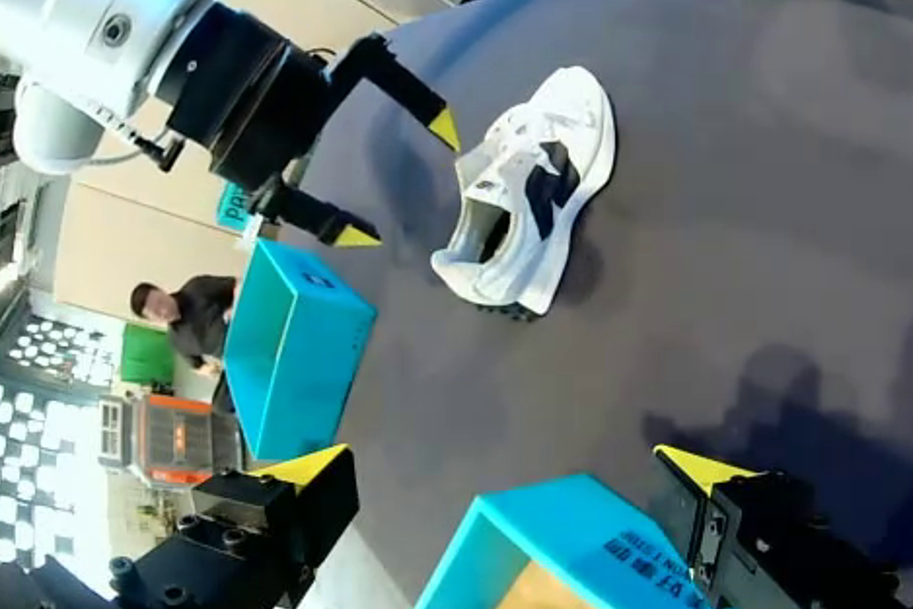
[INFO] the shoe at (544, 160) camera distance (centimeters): 37
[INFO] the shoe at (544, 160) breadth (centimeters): 13
